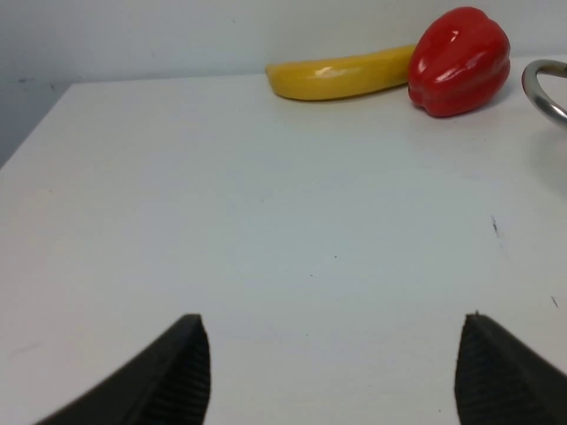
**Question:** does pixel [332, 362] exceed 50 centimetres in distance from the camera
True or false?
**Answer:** false

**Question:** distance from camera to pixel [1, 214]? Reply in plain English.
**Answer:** Approximately 40.7 centimetres.

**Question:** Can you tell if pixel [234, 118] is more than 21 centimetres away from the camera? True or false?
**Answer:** true

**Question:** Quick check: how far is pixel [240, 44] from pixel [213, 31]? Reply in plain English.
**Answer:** ~2.8 centimetres

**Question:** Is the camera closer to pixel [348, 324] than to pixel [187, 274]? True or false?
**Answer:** true

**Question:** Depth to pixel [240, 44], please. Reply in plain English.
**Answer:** Somewhere near 53.3 centimetres.

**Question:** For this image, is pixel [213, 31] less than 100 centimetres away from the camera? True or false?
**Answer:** true

